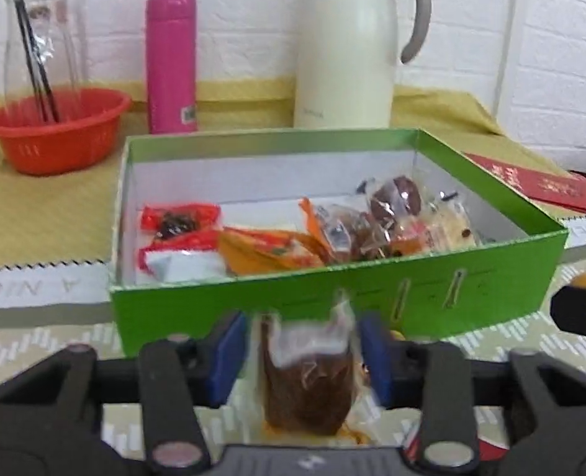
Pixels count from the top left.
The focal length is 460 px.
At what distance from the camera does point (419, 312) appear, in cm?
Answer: ~25.3cm.
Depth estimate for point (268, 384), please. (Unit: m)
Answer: ~0.136m.
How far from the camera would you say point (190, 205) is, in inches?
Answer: ~15.0in.
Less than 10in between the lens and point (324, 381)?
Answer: Yes.
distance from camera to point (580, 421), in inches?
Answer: ~2.4in.
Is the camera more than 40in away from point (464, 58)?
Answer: No.
